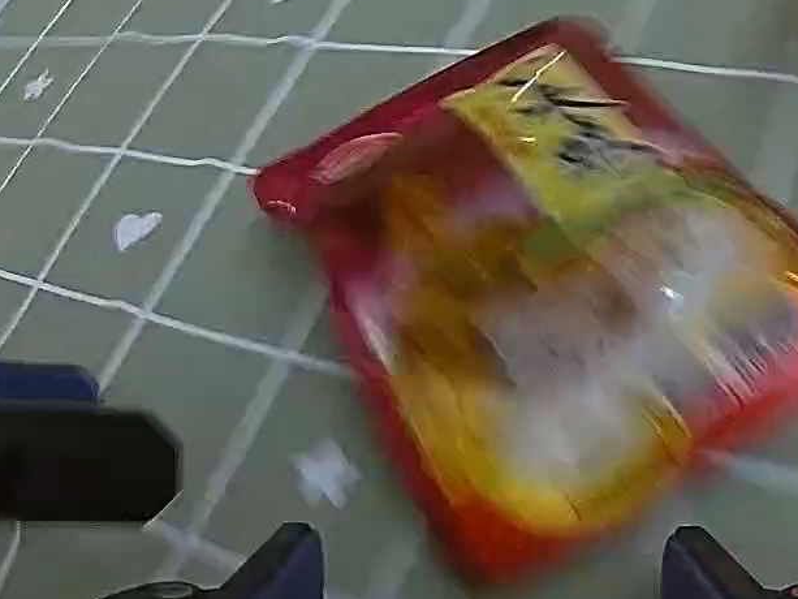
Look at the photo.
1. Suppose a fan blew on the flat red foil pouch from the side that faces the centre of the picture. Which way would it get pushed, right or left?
Right
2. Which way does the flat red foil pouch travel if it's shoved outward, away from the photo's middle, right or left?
Right
